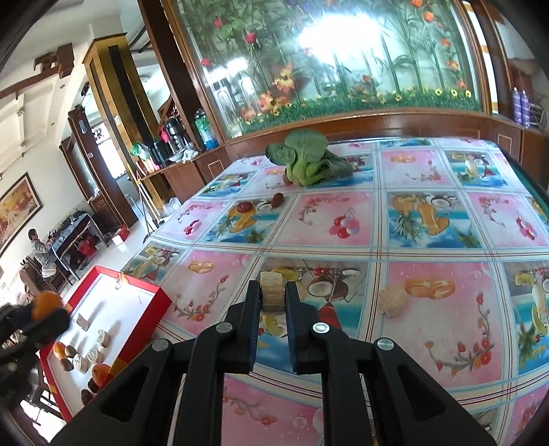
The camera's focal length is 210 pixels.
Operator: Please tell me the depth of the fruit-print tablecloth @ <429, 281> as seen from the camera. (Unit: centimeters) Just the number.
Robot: 15.5
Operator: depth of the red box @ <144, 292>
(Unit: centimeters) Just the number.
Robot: 27.0
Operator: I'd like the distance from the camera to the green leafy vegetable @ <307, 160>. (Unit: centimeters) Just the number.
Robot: 35.1
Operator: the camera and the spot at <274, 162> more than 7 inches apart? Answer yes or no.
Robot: Yes.
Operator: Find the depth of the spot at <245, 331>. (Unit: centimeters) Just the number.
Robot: 7.7
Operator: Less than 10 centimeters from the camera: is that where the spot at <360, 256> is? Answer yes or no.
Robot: No.
